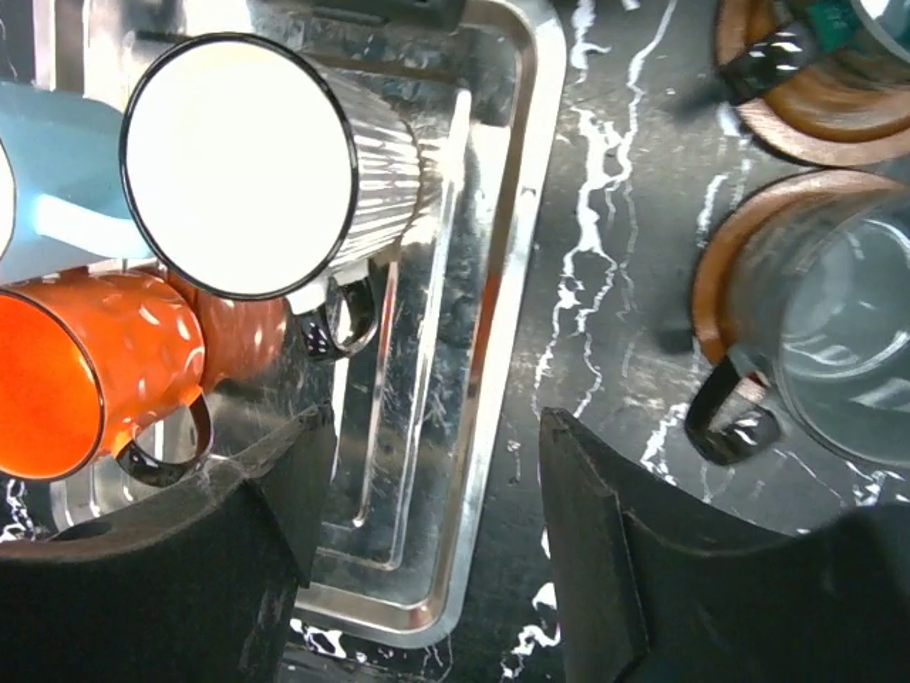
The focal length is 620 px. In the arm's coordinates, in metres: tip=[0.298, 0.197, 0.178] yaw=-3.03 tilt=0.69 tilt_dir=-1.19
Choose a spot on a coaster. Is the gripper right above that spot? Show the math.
Coaster: pixel (829, 124)
Where the gripper would land: (512, 317)
Offset right in the picture: about 0.130 m
Offset up in the picture: about 0.084 m
Picture right, in the arm's axes = (cos(yaw), sin(yaw)) = (cos(-3.03), sin(-3.03)) = (-0.994, -0.111)
Picture up, in the arm's axes = (-sin(yaw), cos(yaw)) = (0.111, -0.994)
Move = offset right * picture right + offset up * picture up = 0.130 * (-0.994, -0.111) + 0.084 * (0.111, -0.994) = (-0.120, -0.098) m
Target = tip + move = (0.298, 0.197) + (-0.120, -0.098) = (0.178, 0.099) m
Length of the move = sqrt((-0.120)^2 + (-0.098)^2) = 0.155 m
Lined up (within 0.02 m)? 0.155 >= 0.02, so no
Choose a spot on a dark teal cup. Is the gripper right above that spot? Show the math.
Dark teal cup: pixel (883, 43)
Where the gripper would land: (512, 317)
Offset right in the picture: about 0.114 m
Offset up in the picture: about 0.095 m
Picture right, in the arm's axes = (cos(yaw), sin(yaw)) = (cos(-3.03), sin(-3.03)) = (-0.994, -0.111)
Picture up, in the arm's axes = (-sin(yaw), cos(yaw)) = (0.111, -0.994)
Move = offset right * picture right + offset up * picture up = 0.114 * (-0.994, -0.111) + 0.095 * (0.111, -0.994) = (-0.103, -0.107) m
Target = tip + move = (0.298, 0.197) + (-0.103, -0.107) = (0.195, 0.090) m
Length of the move = sqrt((-0.103)^2 + (-0.107)^2) = 0.149 m
Lined up (within 0.02 m)? 0.149 >= 0.02, so no
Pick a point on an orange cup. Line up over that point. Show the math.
Orange cup: pixel (63, 363)
Where the gripper would land: (512, 317)
Offset right in the picture: about -0.219 m
Offset up in the picture: about -0.023 m
Picture right, in the arm's axes = (cos(yaw), sin(yaw)) = (cos(-3.03), sin(-3.03)) = (-0.994, -0.111)
Picture up, in the arm's axes = (-sin(yaw), cos(yaw)) = (0.111, -0.994)
Move = offset right * picture right + offset up * picture up = -0.219 * (-0.994, -0.111) + (-0.023) * (0.111, -0.994) = (0.215, 0.047) m
Target = tip + move = (0.298, 0.197) + (0.215, 0.047) = (0.513, 0.244) m
Length of the move = sqrt(0.215^2 + 0.047^2) = 0.220 m
Lined up to begin with (within 0.02 m)? 0.220 >= 0.02, so no
